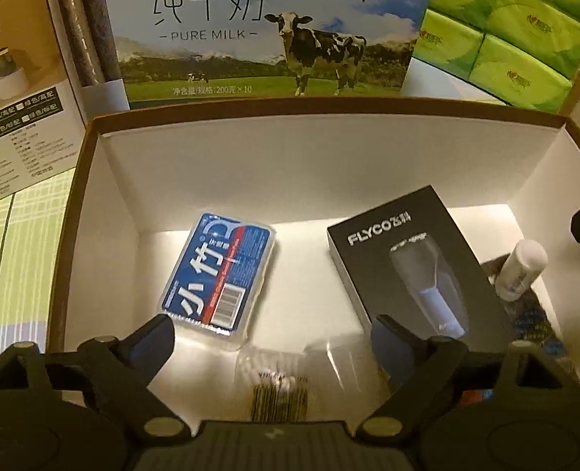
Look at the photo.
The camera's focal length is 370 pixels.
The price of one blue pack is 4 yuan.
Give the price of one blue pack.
One blue pack costs 4 yuan.
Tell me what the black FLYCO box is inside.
A white bin with a brown rim
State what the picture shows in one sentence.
A black gripper is positioned over a white, brown-rimmed bin holding several small packaged goods, with more packages behind it.
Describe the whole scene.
A white bin with a brown rim holds a small blue pack with white Chinese characters, a black FLYCO box, a small white cylindrical item and some clear plastic items. Behind the bin are a milk box with a cow on it and some green packages. Black gripper parts reach in along the bottom of the view.
Where along the depth axis is the spot at pixel (348, 144), counting from the camera (mm)?
205
